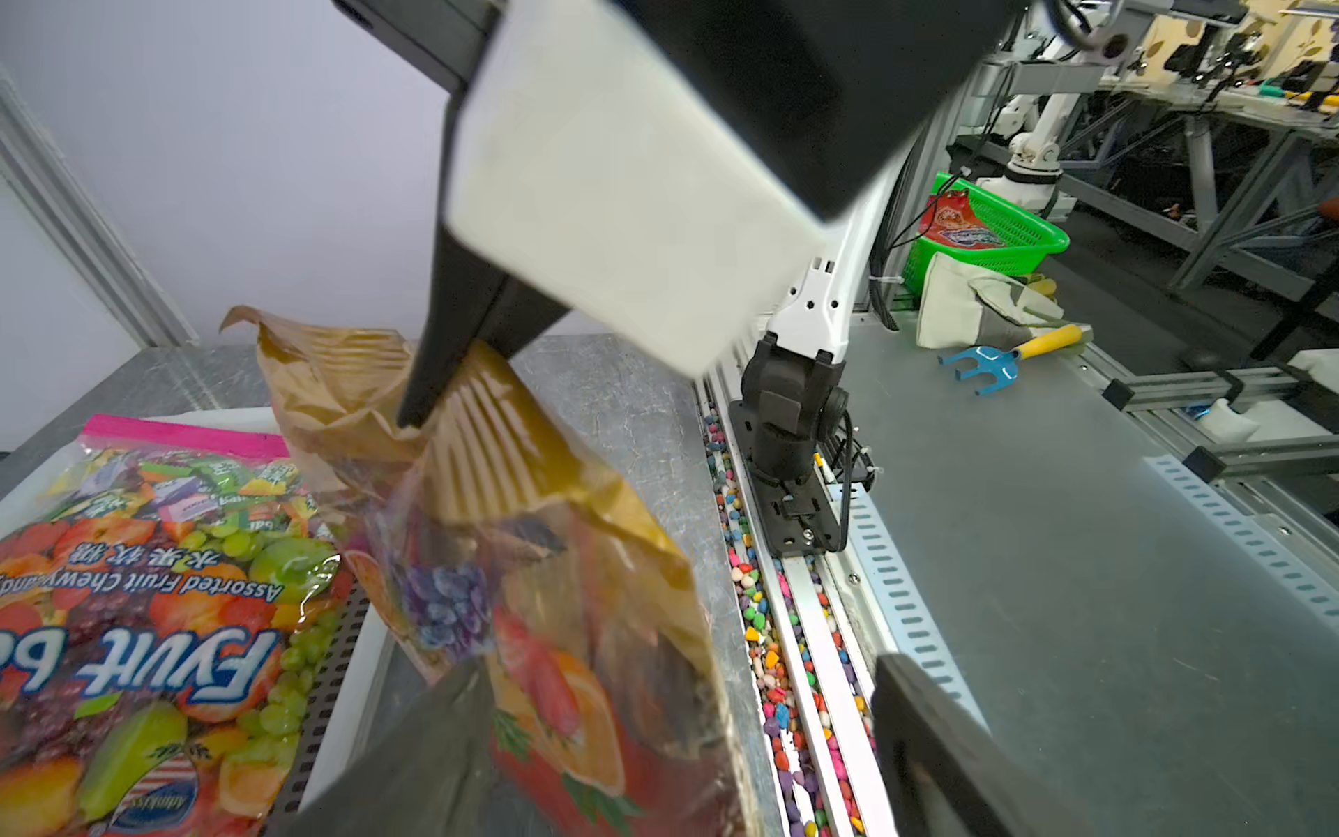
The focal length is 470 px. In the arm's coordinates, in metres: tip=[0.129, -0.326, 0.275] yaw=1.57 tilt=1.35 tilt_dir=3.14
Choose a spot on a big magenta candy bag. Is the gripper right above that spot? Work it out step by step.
Big magenta candy bag: pixel (174, 585)
Going straight down, the gripper lands at: (676, 678)
Error right in the image ≈ -0.283 m
Error up in the image ≈ 0.106 m
Image right, in the arm's axes = (cos(yaw), sin(yaw)) = (cos(1.57), sin(1.57)) = (0.001, 1.000)
Image up, in the arm's axes = (-sin(yaw), cos(yaw)) = (-1.000, 0.001)
Move = error right × image right + error up × image up = -0.283 × (0.001, 1.000) + 0.106 × (-1.000, 0.001) = (-0.106, -0.283) m
New position = tip + move = (0.129, -0.326) + (-0.106, -0.283) = (0.023, -0.609) m
Length of the move = √((-0.106)² + (-0.283)²) = 0.302 m
Lined up (within 0.02 m)? 0.302 ≥ 0.02, so no
